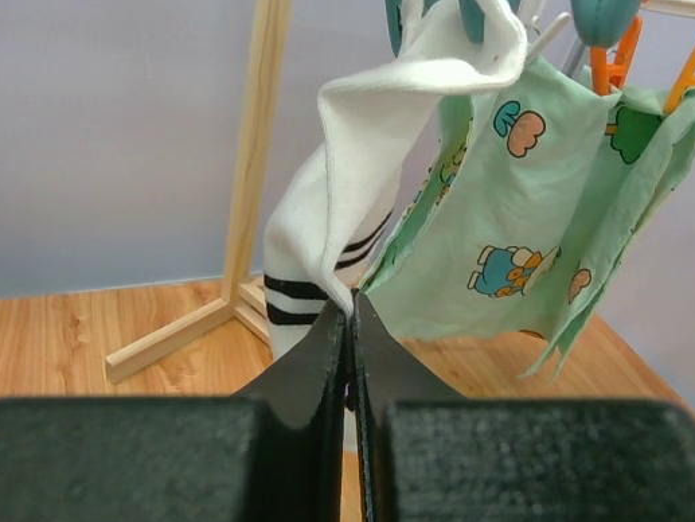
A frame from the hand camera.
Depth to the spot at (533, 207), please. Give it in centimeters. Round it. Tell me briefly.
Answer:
Maybe 38 centimetres.
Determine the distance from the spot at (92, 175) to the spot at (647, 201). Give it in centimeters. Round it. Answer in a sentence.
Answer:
That's roughly 48 centimetres.
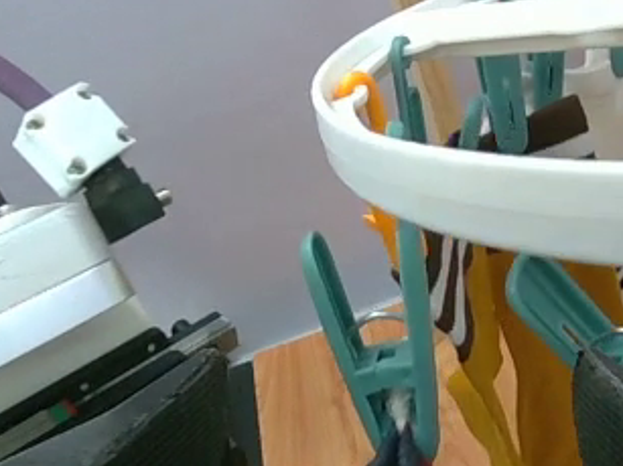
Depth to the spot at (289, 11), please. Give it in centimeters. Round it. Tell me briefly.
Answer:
Maybe 65 centimetres.
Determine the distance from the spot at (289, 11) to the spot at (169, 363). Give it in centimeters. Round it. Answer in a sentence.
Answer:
That's roughly 49 centimetres.
